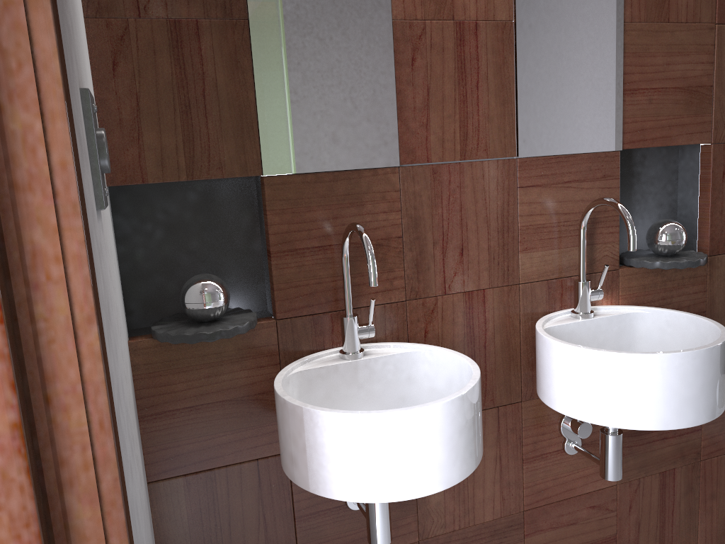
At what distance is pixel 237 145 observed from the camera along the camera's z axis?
4.31 ft

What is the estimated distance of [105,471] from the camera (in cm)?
67

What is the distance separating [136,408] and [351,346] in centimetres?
47

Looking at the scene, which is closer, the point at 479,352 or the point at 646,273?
the point at 479,352

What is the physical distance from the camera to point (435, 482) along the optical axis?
1.11 metres

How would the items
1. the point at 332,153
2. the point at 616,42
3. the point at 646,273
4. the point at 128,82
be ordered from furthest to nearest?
the point at 646,273 > the point at 616,42 > the point at 332,153 > the point at 128,82

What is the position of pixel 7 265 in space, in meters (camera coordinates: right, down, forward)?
(-0.34, -0.01, 0.61)

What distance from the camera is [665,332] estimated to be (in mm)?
1604

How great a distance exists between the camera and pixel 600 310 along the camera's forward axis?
1.66m

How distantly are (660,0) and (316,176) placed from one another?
103 centimetres

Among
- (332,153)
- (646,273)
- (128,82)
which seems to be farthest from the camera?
(646,273)

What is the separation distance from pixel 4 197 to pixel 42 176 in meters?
0.04

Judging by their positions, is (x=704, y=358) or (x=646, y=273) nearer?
(x=704, y=358)

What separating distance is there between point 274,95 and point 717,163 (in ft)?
4.16

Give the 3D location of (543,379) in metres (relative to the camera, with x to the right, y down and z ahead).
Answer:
(0.42, 0.25, 1.47)

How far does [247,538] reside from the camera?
4.77 ft

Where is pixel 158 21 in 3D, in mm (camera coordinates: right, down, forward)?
(-399, -490, 1229)

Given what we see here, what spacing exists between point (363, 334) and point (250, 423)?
323 mm

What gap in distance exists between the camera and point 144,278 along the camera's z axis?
1.40 metres

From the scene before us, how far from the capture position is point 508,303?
1.60 metres

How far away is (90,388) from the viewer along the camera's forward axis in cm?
65

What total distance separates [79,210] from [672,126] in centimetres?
159

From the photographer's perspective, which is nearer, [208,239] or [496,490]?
[208,239]
